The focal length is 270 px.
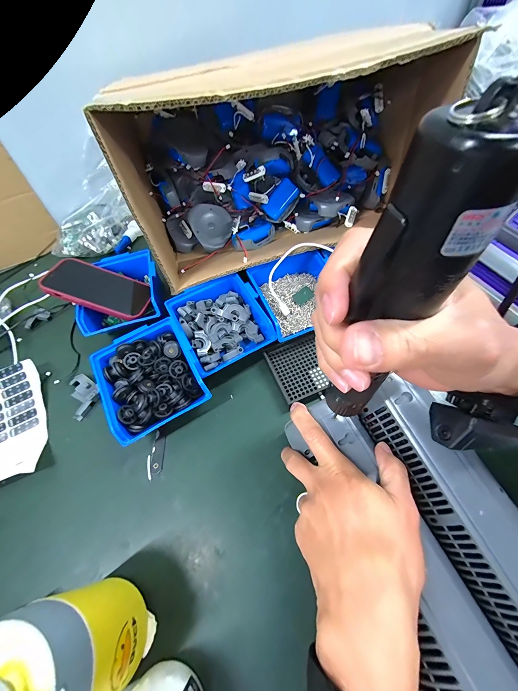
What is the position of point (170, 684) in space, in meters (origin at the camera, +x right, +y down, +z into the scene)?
(-0.074, 0.282, 0.225)

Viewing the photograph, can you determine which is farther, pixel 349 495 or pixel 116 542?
pixel 116 542

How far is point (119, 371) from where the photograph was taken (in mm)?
347

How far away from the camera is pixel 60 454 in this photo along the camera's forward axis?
365 mm

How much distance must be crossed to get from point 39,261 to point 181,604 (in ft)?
2.166

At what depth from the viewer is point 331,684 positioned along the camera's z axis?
0.155m

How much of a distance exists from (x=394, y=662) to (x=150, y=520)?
264 millimetres

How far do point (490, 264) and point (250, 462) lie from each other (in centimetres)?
45.9

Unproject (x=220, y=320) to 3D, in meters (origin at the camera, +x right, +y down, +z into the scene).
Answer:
(-0.056, -0.037, 0.398)

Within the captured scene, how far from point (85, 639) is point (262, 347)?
1.022 feet

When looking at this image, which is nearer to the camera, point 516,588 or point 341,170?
point 516,588

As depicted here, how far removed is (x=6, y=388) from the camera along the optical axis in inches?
15.90

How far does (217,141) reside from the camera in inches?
18.17

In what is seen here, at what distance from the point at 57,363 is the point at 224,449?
310 millimetres

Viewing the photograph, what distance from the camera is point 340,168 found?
0.465 metres

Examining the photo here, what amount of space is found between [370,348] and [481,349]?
0.170ft

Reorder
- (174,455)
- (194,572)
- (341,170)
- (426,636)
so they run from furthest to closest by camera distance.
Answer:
(341,170) → (174,455) → (194,572) → (426,636)

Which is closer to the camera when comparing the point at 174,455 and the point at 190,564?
the point at 190,564

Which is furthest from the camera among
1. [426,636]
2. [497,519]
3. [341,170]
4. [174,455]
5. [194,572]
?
[341,170]

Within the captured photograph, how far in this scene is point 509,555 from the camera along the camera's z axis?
224 mm

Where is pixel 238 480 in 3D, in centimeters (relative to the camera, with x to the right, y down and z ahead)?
(-2.5, 16.6, 33.1)

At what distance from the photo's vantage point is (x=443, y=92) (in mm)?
336

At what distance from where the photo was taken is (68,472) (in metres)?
0.357
